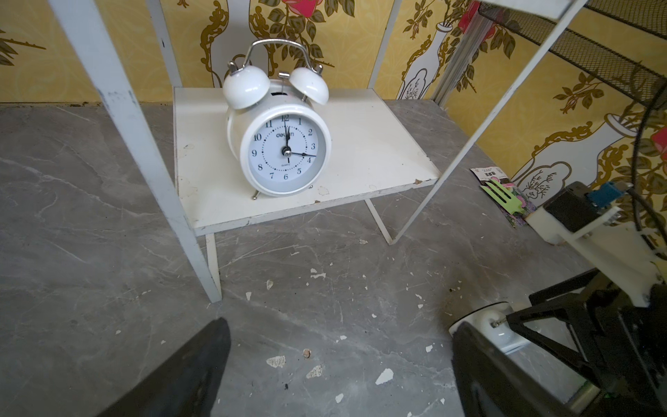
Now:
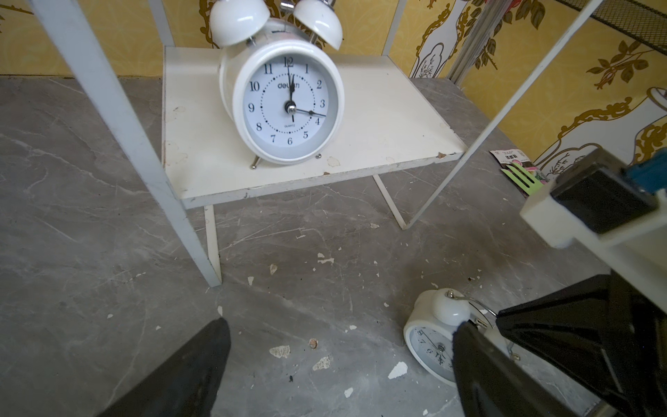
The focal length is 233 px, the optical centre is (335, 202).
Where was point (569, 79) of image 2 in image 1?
[538, 104]
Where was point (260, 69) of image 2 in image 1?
[262, 126]
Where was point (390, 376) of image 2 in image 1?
[377, 382]
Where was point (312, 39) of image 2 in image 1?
[303, 98]
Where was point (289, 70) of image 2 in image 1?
[285, 123]
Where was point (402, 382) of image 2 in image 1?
[389, 387]
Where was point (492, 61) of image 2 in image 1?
[471, 85]
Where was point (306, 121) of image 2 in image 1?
[299, 160]
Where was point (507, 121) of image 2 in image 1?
[487, 140]
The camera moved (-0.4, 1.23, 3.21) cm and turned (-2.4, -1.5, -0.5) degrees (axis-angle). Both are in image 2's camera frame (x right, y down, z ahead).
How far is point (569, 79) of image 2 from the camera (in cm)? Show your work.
Match in image 1: (538, 104)
Lens distortion: small, but non-square pixels can throw off triangulation
Depth ≈ 55.3 cm
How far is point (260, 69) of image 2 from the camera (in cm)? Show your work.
Match in image 1: (262, 126)
Lens distortion: small, but non-square pixels can throw off triangulation
Depth ≈ 13.7 cm
